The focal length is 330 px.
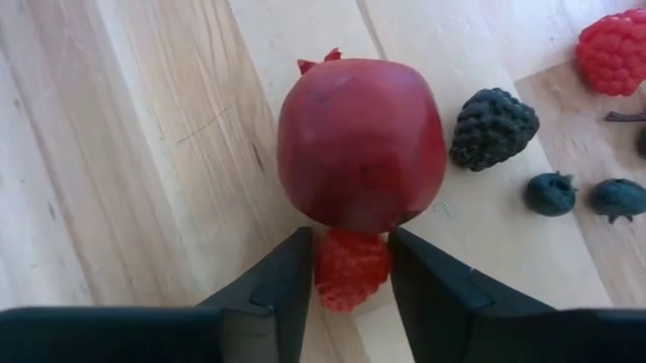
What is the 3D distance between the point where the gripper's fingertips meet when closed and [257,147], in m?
0.046

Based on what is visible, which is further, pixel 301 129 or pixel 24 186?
pixel 24 186

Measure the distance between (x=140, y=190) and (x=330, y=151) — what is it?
0.073 meters

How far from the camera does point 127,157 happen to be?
109mm

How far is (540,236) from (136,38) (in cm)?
15.8

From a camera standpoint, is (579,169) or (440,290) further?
(579,169)

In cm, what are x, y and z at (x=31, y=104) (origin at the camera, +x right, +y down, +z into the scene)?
(-9.9, -2.7, 10.9)

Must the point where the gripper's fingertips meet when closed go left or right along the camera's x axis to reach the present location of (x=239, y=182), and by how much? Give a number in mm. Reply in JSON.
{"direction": "left", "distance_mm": 39}

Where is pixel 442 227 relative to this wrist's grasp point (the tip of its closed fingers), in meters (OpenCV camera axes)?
(0.031, -0.004, 0.003)

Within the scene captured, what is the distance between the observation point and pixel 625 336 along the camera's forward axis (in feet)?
0.115

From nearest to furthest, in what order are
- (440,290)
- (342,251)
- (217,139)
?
(440,290), (342,251), (217,139)

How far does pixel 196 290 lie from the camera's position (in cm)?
10.7

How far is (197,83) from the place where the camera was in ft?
0.370

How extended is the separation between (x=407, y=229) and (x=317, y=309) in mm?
41

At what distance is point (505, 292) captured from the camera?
0.063m

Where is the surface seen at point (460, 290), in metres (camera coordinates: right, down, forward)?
(0.027, 0.021, 0.064)

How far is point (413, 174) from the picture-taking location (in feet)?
0.240

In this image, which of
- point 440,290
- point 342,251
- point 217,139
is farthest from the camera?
point 217,139

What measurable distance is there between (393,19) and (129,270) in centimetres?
12.6

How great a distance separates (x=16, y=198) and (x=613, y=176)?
8.14 inches

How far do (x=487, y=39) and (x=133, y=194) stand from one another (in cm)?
13.7

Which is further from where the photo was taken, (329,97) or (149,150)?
(149,150)

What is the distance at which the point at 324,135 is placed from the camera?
72mm

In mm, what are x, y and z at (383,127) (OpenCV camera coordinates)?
(13, -13, 73)

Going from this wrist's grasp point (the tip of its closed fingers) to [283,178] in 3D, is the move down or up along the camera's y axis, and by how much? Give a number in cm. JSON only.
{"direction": "up", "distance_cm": 2.0}

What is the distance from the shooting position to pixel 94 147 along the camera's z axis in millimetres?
109

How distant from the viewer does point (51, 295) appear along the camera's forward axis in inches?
4.10
